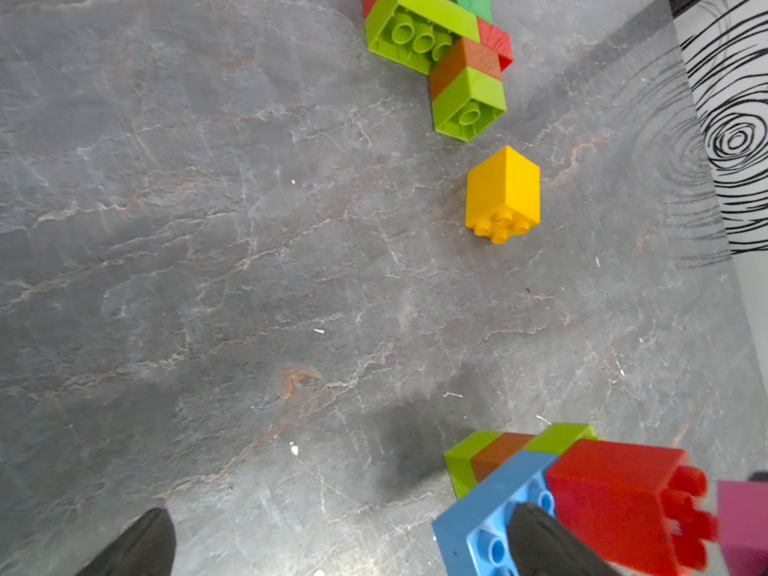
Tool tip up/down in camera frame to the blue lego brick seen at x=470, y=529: down
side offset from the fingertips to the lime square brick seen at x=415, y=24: right 0.046m
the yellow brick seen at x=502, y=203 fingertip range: 0.194m
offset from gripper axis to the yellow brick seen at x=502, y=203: right 0.098m; up 0.047m
